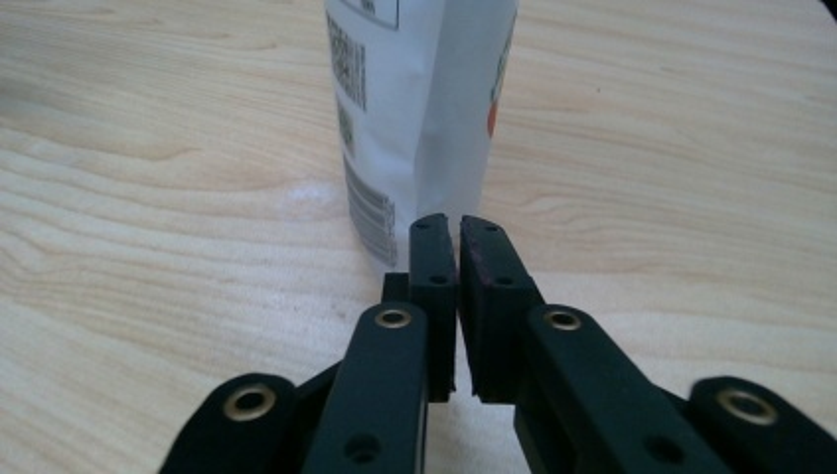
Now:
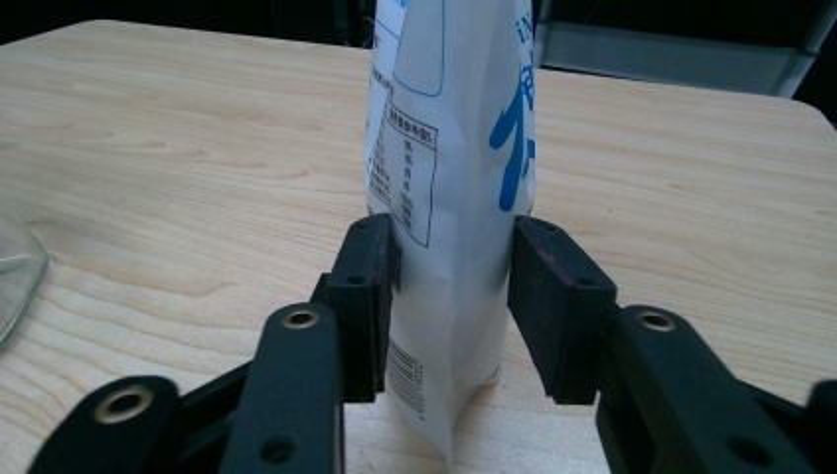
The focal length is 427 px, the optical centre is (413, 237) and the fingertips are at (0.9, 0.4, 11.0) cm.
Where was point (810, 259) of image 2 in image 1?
[794, 140]
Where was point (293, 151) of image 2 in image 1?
[259, 23]
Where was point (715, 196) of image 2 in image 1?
[707, 80]
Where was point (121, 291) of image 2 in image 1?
[71, 154]
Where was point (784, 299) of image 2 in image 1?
[765, 174]
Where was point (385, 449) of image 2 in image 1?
[359, 299]
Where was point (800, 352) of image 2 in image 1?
[775, 220]
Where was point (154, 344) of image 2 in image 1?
[112, 204]
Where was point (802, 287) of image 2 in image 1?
[783, 164]
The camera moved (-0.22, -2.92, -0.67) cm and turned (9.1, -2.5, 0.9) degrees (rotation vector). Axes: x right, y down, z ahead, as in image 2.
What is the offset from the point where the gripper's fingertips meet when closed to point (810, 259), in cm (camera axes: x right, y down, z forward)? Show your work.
In image 1: (794, 140)
Lens distortion: small
Without the rotation = (794, 140) rotated by (-9.1, 2.5, -0.9) degrees = (818, 201)
Shift in y = 201 - 259 = -58 px
Pixels from centre = 201 - 237 = -36 px
Depth = (focal length × move down - pixels from centre × move ahead) / shift = (427 × (-2.92) - (-36) × (-0.67)) / (-58) = (-1246.84 - 24.12) / (-58) = -1270.96 / (-58) = 21.9 cm
Right of the camera ≈ 20.6 cm
Down from the camera ≈ 1.2 cm
From the fingertips = (right, down, depth) - fingertips = (20.6, 1.2, 21.9) - (0.9, 0.4, 11.0) = (19.7, 0.8, 10.9) cm
If I closed now, would that point be between the fingertips? no
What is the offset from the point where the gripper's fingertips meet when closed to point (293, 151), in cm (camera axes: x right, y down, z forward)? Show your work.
In image 1: (259, 23)
Lens distortion: small
Without the rotation = (259, 23) rotated by (-9.1, 2.5, -0.9) degrees = (286, 107)
Shift in y = 107 - 151 = -44 px
Pixels from centre = 107 - 237 = -130 px
Depth = (focal length × move down - pixels from centre × move ahead) / shift = (427 × (-2.92) - (-130) × (-0.67)) / (-44) = (-1246.84 - 87.1) / (-44) = -1333.94 / (-44) = 30.3 cm
Right of the camera = (x - centre x) × depth / focal length = (293 - 413) × 30.3 / 427 = -8.5 cm
Down from the camera = (y - centre y) × depth / focal length = (151 - 237) × 30.3 / 427 = -6.1 cm
From the fingertips = (right, down, depth) - fingertips = (-8.5, -6.1, 30.3) - (0.9, 0.4, 11.0) = (-9.4, -6.5, 19.3) cm
If I closed now, would that point be between the fingertips? no
